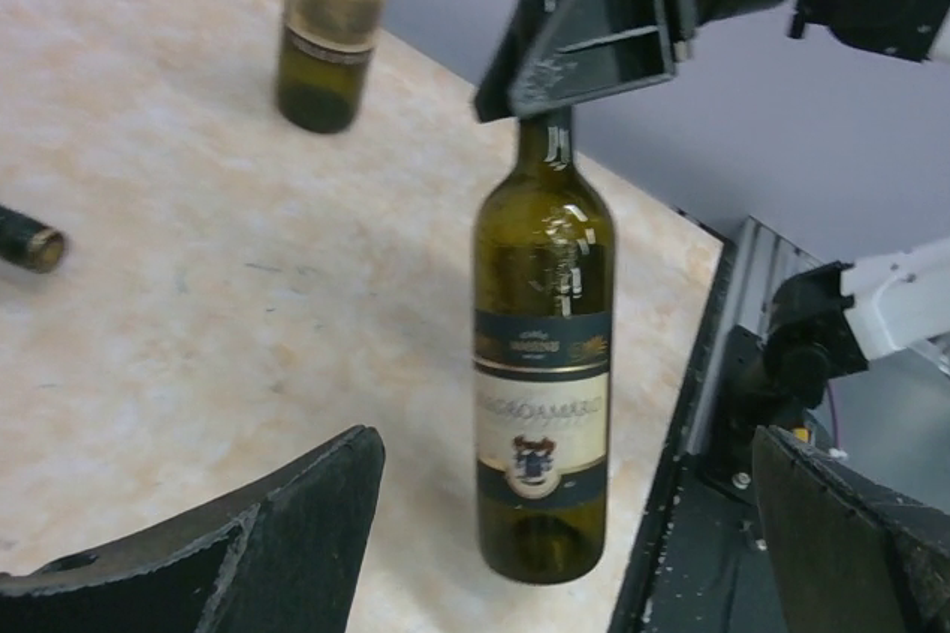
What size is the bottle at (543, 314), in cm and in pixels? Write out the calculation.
Actual size ≈ 24.0 cm
Opposite edges: (543, 115), (543, 584)
Apparent size = 584 - 115 = 469 px
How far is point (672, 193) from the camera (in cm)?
81.7
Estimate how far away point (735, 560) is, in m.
0.489
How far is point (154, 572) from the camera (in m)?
0.069
